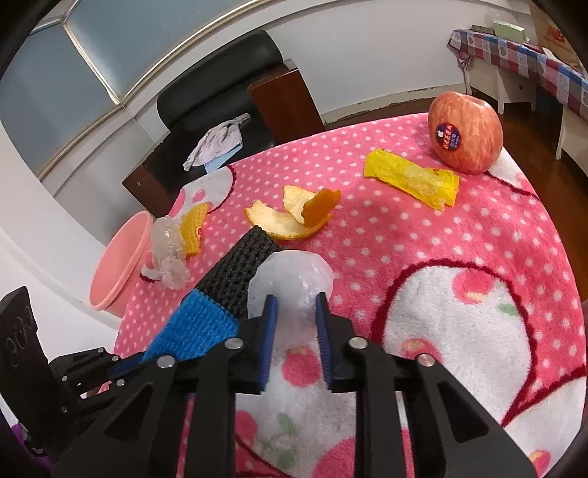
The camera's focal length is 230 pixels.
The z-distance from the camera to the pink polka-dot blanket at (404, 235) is 165 mm.
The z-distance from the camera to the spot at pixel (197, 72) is 925 mm.
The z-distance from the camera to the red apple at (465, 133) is 131 mm.
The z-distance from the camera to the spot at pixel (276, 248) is 171 mm.
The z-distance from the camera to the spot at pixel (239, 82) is 973 mm.
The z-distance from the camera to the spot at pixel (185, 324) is 142 mm.
